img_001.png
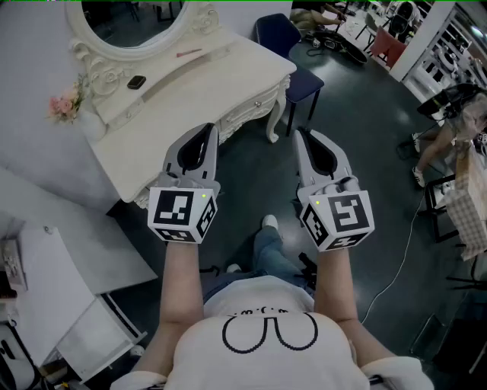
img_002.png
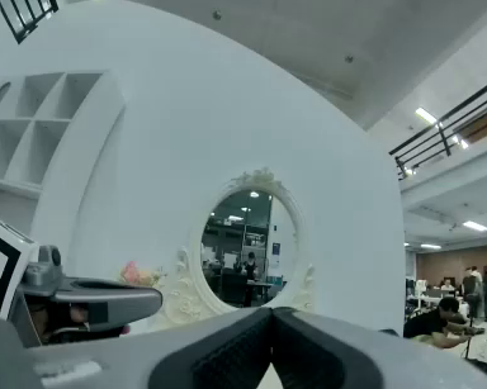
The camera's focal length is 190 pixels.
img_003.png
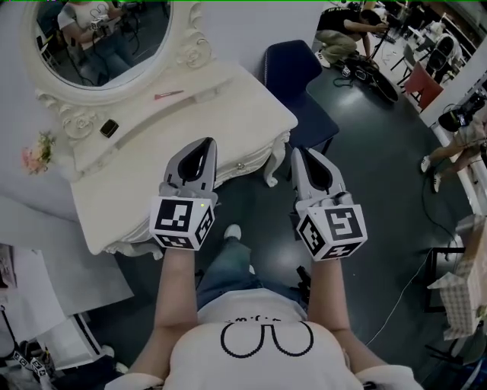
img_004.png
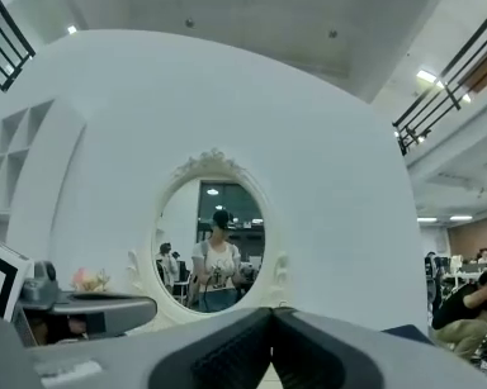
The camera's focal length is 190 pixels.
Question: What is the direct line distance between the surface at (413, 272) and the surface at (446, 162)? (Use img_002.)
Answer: 5663 mm.

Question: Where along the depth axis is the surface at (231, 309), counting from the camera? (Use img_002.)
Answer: 725 mm.

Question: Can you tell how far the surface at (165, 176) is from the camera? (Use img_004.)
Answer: 853 mm.

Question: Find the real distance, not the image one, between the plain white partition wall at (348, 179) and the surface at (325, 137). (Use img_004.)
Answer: 257 mm.

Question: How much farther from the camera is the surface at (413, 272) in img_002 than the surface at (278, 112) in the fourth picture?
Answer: 4060 mm.

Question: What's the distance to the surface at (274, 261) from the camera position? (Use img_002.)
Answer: 866 mm.

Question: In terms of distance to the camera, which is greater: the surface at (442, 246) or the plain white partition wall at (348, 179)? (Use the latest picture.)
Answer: The surface at (442, 246).

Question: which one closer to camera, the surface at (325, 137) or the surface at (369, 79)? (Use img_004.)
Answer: The surface at (325, 137).

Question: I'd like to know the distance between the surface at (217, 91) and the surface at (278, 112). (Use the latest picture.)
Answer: 370 mm.

